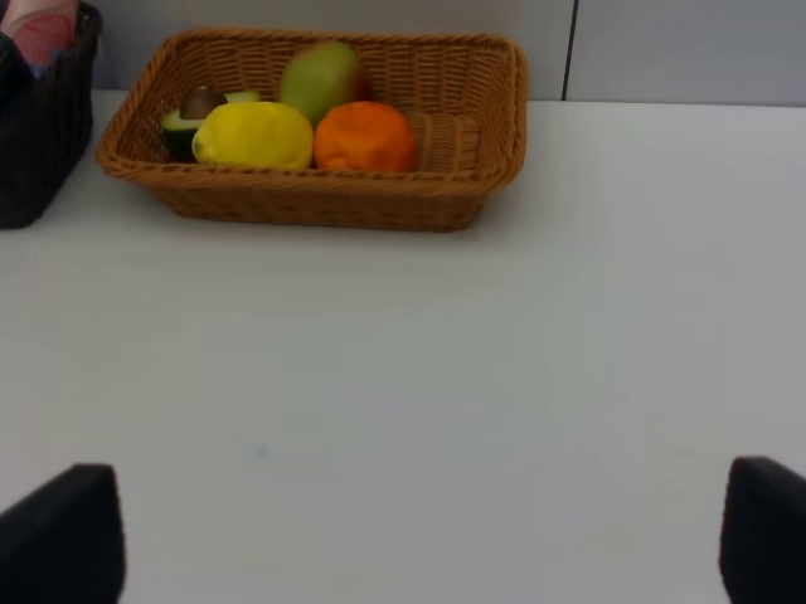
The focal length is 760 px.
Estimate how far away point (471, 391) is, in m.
0.46
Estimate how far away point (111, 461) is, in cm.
43.4
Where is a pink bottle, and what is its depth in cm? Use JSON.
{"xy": [40, 25], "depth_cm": 57.8}
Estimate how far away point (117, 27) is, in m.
0.66
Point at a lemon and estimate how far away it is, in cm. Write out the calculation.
Position in the image: (253, 135)
Edges: (198, 131), (313, 137)
Apparent size = √((313 - 198)² + (137 - 131)²) = 115 px
True size ≈ 8.0 cm
Distance from the camera = focal length × true size / apparent size = 760 × 8.0 / 115 = 52.9 cm
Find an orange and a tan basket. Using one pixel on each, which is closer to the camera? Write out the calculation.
Orange: pixel (365, 135), depth ≈ 53.2 cm
Tan basket: pixel (457, 84), depth ≈ 62.9 cm
Compare the depths: 53.2 < 62.9
Answer: orange
